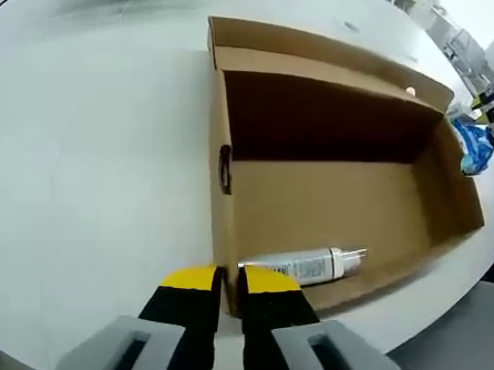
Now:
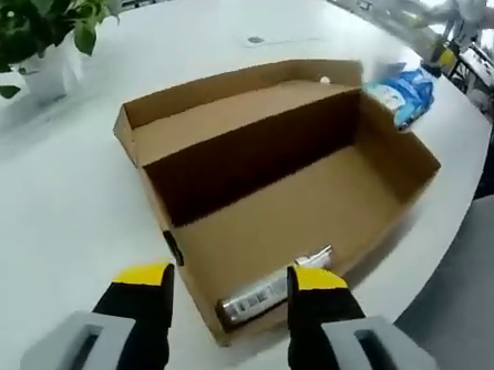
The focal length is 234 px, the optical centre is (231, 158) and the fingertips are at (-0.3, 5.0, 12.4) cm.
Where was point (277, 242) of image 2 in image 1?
[317, 221]
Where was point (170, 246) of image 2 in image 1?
[220, 165]
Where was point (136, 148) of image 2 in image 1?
[218, 56]
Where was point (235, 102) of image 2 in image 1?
[323, 67]
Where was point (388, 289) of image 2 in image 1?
[387, 321]
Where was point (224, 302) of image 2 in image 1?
[245, 261]
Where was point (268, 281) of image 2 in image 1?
[298, 259]
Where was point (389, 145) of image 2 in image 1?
[448, 181]
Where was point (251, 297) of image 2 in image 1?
[272, 268]
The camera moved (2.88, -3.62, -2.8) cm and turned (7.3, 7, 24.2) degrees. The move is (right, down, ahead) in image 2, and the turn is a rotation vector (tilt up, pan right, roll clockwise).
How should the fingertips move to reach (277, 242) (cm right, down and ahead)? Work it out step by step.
In image 1: (317, 221)
Lens distortion: too large to triangulate
Depth by eye ~ 23.6 cm
Right of the camera ~ 5.0 cm
Down from the camera ~ 9.0 cm
Offset = (right, down, depth) - fingertips = (5.0, 9.0, 23.6) - (-0.3, 5.0, 12.4) = (5.3, 4.0, 11.2) cm
Between the fingers? no
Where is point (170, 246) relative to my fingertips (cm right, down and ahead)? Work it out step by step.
In image 1: (220, 165)
Lens distortion: too large to triangulate
Depth by eye ~ 15.9 cm
Right of the camera ~ -4.5 cm
Down from the camera ~ 6.5 cm
Offset = (right, down, depth) - fingertips = (-4.5, 6.5, 15.9) - (-0.3, 5.0, 12.4) = (-4.2, 1.5, 3.5) cm
Between the fingers? no
